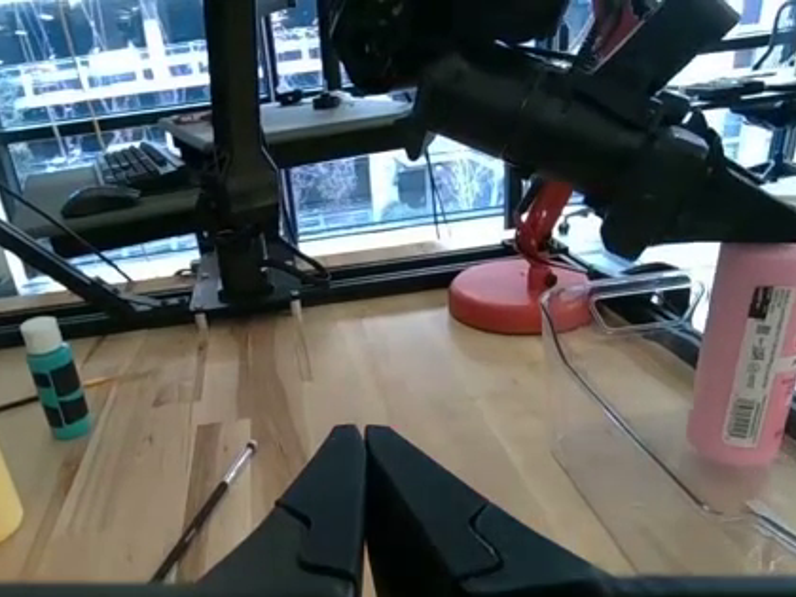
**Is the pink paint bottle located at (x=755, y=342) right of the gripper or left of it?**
right

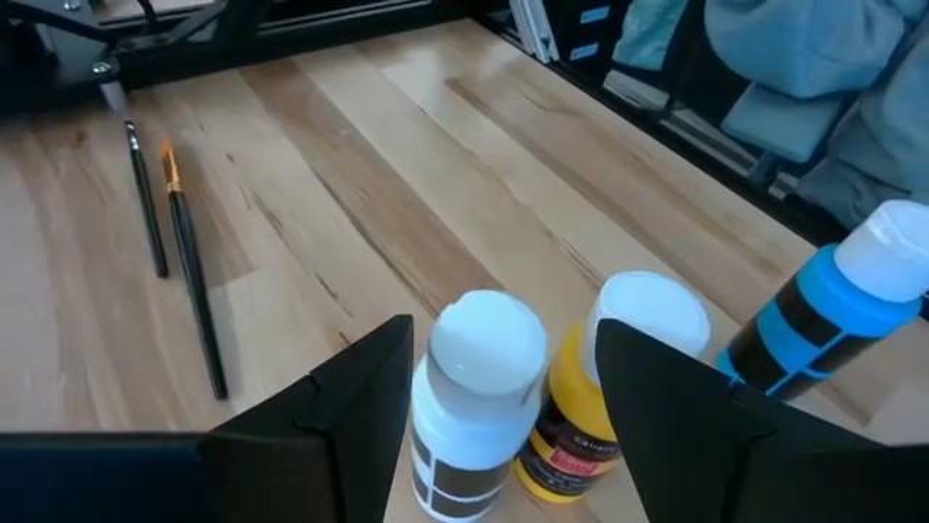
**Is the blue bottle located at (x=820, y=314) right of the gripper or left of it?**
right

